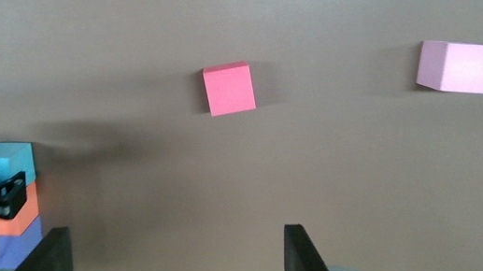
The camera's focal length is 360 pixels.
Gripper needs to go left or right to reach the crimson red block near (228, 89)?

right

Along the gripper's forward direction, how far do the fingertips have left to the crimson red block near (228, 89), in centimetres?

31.1

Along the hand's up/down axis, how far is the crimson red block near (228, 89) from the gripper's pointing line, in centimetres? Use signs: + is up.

+3.6

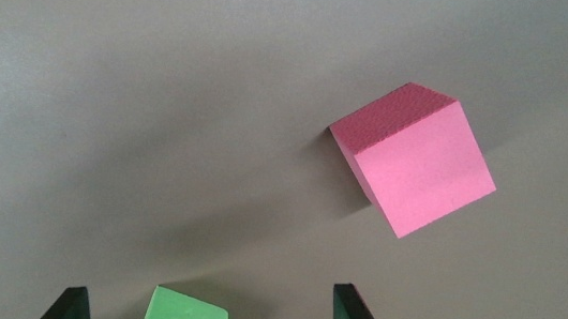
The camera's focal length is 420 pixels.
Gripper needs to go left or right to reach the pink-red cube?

right

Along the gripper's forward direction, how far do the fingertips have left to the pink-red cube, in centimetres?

5.9

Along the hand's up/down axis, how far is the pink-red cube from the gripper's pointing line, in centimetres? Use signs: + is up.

+4.1

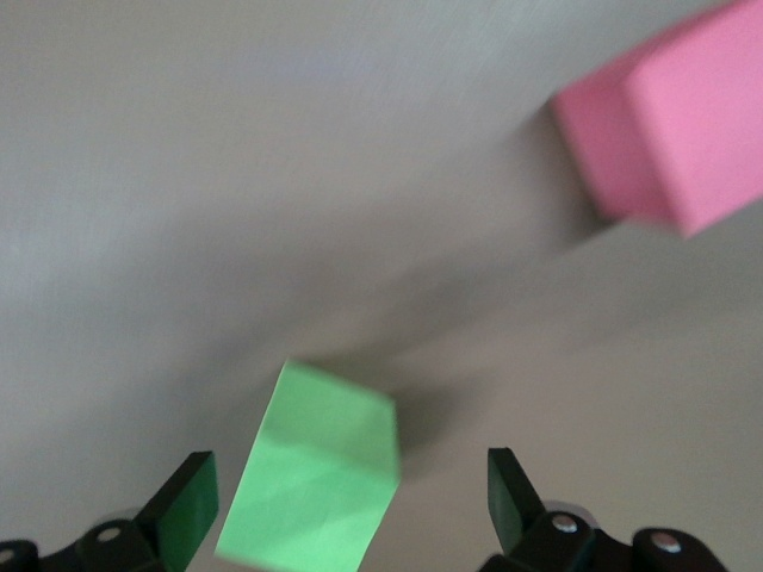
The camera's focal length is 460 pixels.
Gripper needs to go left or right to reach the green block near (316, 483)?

left

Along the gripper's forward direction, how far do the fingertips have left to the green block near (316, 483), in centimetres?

1.1

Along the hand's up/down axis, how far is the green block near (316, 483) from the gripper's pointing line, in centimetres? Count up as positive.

-1.6

